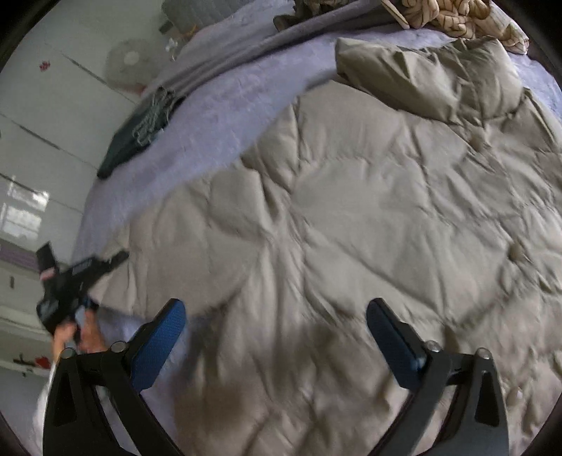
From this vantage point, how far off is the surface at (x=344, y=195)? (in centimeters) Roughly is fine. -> approximately 16 cm
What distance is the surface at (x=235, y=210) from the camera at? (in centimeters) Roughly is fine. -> approximately 20 cm
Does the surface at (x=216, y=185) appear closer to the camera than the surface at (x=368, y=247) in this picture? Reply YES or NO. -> NO
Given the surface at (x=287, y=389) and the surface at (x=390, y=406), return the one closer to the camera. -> the surface at (x=390, y=406)
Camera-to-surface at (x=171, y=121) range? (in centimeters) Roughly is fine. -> approximately 43 cm
